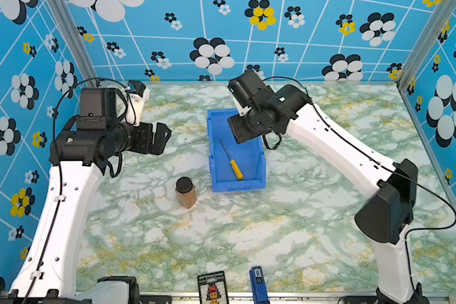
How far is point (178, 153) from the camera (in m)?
1.04
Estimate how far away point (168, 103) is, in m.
1.17
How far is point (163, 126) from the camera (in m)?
0.68
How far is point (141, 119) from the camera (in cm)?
112.3
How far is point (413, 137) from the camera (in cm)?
106.8
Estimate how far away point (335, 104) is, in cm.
116.3
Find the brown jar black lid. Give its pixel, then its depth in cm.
(186, 190), 85.0 cm
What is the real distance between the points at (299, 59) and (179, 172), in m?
0.60
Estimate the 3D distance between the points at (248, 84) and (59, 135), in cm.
34.5
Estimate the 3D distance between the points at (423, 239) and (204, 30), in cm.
89.4
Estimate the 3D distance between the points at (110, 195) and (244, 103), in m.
0.54
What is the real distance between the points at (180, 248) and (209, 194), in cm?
16.6
